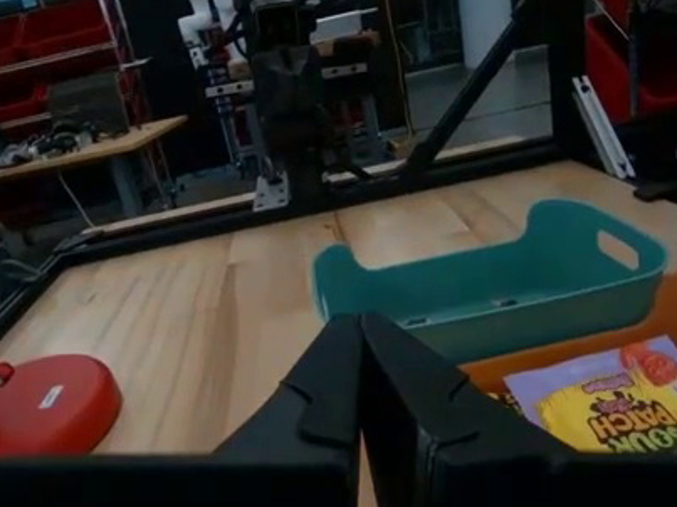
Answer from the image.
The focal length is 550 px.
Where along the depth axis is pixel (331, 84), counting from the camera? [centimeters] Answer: Measured from the camera, pixel (331, 84) is 57.7 centimeters away.
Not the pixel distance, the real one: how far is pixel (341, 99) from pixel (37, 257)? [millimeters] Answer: The distance from pixel (341, 99) to pixel (37, 257) is 3224 millimeters.
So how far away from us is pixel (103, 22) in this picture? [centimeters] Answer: Pixel (103, 22) sits 330.2 centimeters from the camera.
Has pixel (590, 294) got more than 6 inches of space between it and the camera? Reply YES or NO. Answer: YES.
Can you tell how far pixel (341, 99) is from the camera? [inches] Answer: Measured from the camera, pixel (341, 99) is 23.0 inches away.
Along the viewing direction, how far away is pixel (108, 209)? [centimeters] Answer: The z-distance from the camera to pixel (108, 209) is 301.8 centimeters.
